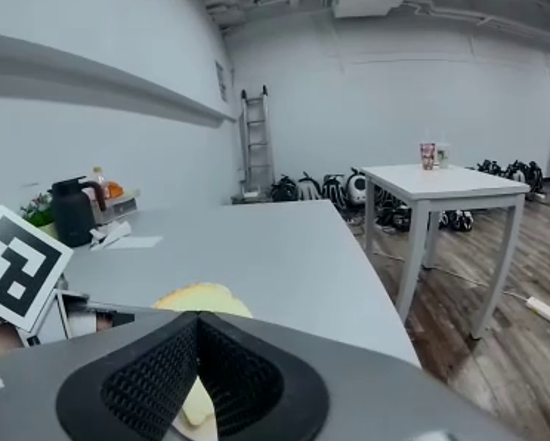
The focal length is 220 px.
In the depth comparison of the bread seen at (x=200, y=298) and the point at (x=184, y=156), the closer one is the bread seen at (x=200, y=298).
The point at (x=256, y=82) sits 3.1 metres from the camera.
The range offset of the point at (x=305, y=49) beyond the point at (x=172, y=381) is 2.9 metres.
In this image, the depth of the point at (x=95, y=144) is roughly 0.8 metres.
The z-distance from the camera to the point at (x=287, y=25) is 2.8 metres.
